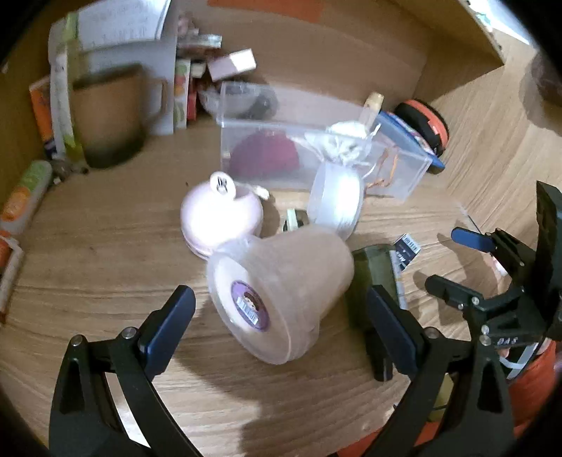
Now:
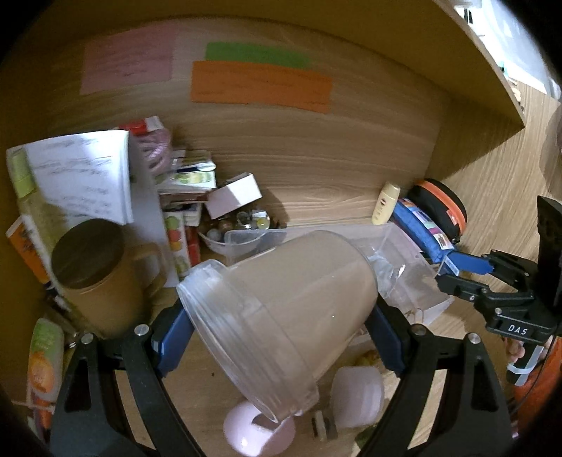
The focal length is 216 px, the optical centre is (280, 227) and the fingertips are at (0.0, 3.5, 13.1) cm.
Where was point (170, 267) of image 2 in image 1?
[169, 110]
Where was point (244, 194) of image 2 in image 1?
[242, 63]
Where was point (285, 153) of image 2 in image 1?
[279, 49]
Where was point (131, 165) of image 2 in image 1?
[170, 8]
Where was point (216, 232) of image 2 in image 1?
[214, 90]
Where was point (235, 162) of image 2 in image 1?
[236, 46]
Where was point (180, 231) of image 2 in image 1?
[185, 78]
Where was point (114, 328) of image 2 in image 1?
[106, 145]
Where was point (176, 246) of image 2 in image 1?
[178, 92]
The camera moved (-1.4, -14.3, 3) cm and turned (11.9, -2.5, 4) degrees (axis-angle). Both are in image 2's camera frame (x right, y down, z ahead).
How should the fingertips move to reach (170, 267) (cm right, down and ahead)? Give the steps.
In image 1: (169, 110)
Lens distortion: too large to triangulate
Depth ≈ 23.7 cm
Right of the camera ≈ -13.4 cm
Down from the camera ≈ 4.9 cm
Offset = (right, down, depth) - fingertips = (-13.4, 4.9, 23.7) - (0.0, 3.5, 13.1) = (-13.4, 1.4, 10.6) cm
Between the fingers? no
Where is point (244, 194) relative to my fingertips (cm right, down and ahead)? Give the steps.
In image 1: (242, 63)
Lens distortion: too large to triangulate
Depth ≈ 27.0 cm
Right of the camera = (x - centre x) · depth / focal length = (244 - 280) · 27.0 / 216 = -4.5 cm
Down from the camera = (y - centre y) · depth / focal length = (194 - 227) · 27.0 / 216 = -4.1 cm
Offset = (right, down, depth) - fingertips = (-4.5, -4.1, 27.0) - (0.0, 3.5, 13.1) = (-4.5, -7.6, 13.9) cm
Between the fingers? no
